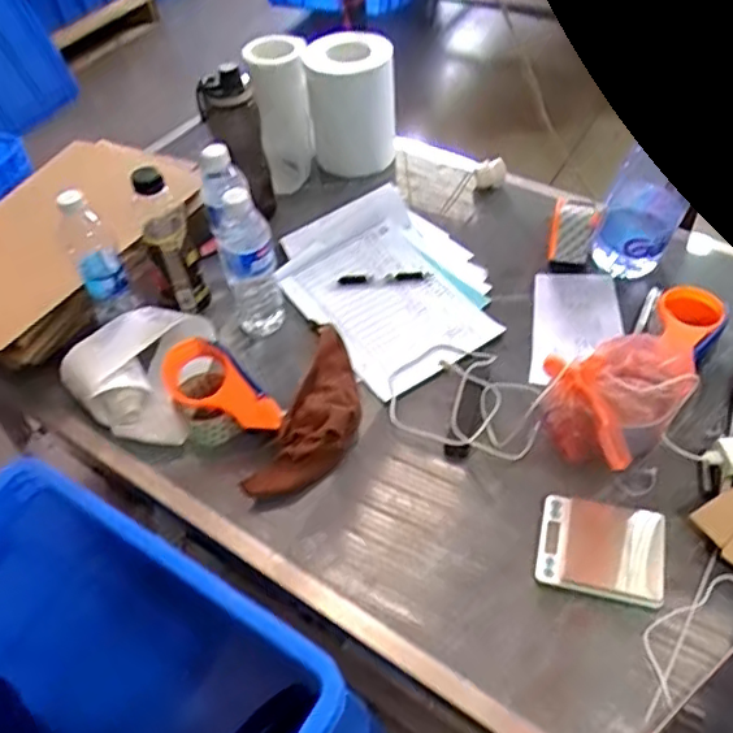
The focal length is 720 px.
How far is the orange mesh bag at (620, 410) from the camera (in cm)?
82.9
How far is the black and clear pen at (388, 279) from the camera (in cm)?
105.0
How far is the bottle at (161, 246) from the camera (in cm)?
95.9
